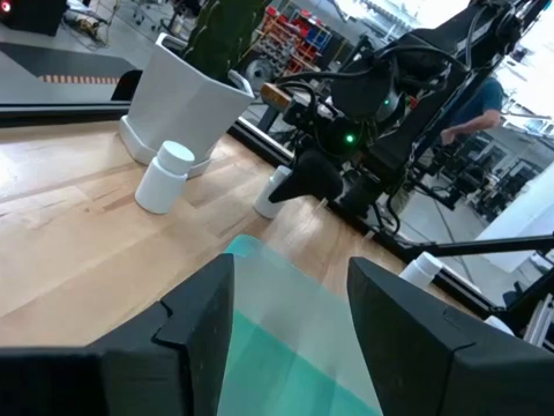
How far away does pixel <31, 127> sit from the point where this was shot?
(A) 0.4 metres
(B) 0.8 metres
A

How far away does pixel <262, 126> sit from the point where this was shot?
(A) 3.1 metres
(B) 1.3 metres
(C) 4.8 metres
(D) 2.0 metres
D

How far away does pixel <179, 127> sit from the point where this was shot?
(A) 0.5 metres
(B) 0.8 metres
A

How far away does pixel <113, 171> sit from the point where this was shot?
(A) 0.4 metres
(B) 0.1 metres
(C) 0.3 metres
(D) 0.2 metres
A

How far away does pixel <72, 27> sit from the point where this was shot?
(A) 6.3 metres
(B) 2.3 metres
(C) 3.8 metres
C

How far away does pixel <293, 36> sit from the point where this was shot?
(A) 9.8 metres
(B) 4.8 metres
B

How far is pixel <548, 124> from where the picture was taken?
(A) 14.7 metres
(B) 9.8 metres
(C) 6.5 metres
(D) 4.4 metres
D

